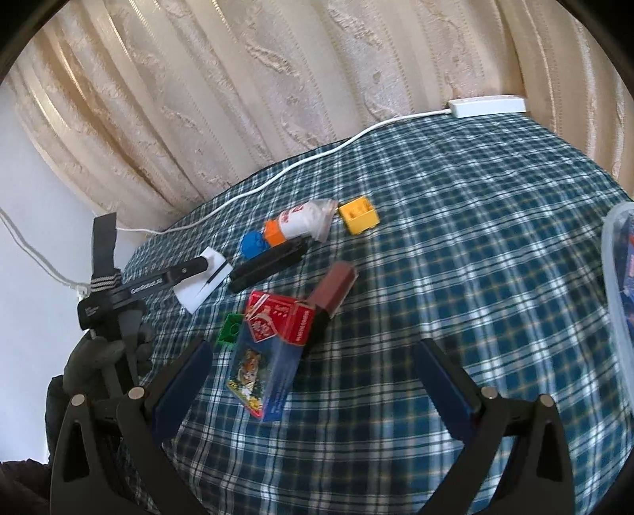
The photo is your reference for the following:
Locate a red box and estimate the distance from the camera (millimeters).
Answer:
(281, 321), 159 millimeters

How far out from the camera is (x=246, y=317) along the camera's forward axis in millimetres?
190

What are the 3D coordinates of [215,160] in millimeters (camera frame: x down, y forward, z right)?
(-249, 483, -218)

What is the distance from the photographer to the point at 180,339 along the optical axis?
27.2 centimetres

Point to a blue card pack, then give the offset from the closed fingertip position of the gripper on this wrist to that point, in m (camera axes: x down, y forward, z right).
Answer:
(262, 376), offset (0.036, 0.023, -0.035)

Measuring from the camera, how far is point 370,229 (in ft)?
0.805

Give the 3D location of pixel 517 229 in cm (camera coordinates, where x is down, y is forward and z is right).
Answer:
(-3.6, 15.6, 18.2)

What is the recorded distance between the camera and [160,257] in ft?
1.705

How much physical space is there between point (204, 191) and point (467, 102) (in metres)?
0.628

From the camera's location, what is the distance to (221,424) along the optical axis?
17.2cm

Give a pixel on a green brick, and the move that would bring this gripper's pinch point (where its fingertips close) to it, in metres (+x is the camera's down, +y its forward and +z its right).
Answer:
[231, 330], offset (0.019, 0.084, -0.076)

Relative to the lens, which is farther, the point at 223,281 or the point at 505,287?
the point at 223,281

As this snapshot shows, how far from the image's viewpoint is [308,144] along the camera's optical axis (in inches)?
18.11

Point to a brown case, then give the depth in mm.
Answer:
(332, 291), 194 mm

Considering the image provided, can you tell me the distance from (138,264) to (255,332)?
25.07 inches

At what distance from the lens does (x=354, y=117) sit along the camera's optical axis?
1.311 feet

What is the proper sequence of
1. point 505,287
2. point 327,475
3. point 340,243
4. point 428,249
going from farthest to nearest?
1. point 340,243
2. point 428,249
3. point 505,287
4. point 327,475

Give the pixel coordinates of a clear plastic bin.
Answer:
(618,273)

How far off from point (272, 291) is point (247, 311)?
0.197ft

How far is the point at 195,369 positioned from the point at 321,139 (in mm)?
480

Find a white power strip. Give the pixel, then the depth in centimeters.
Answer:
(489, 106), 28.5 centimeters

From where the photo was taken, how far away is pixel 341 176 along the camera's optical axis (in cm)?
34.6

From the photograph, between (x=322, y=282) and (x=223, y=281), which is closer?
(x=322, y=282)
